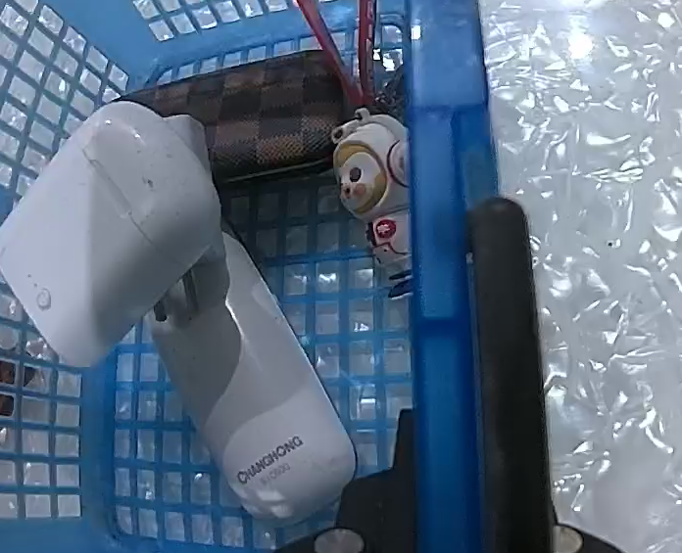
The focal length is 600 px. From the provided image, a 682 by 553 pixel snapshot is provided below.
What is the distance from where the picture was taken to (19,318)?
0.612 ft

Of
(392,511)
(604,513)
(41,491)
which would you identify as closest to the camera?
(392,511)

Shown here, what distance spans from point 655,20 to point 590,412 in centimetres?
15.9

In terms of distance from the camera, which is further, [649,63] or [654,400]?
[649,63]

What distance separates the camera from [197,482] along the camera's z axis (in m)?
0.202

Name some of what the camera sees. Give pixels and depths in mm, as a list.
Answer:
- blue basket [441, 16]: 71 mm

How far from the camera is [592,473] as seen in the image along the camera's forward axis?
168 mm

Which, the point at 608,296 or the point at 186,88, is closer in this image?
the point at 608,296

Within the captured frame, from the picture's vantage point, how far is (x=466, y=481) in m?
0.056

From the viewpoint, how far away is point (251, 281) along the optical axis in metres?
0.184

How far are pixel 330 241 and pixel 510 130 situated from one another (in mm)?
76

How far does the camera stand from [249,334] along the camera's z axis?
17.5 centimetres

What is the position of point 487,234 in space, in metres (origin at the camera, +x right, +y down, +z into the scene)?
(0.015, -0.004, 0.059)

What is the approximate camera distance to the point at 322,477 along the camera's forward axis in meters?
0.171

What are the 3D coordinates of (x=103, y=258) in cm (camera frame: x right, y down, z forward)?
(-5.8, -0.4, 13.9)

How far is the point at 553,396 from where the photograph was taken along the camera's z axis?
0.585 ft

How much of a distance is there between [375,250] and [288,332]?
3.7 cm

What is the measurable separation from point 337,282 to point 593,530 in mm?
118
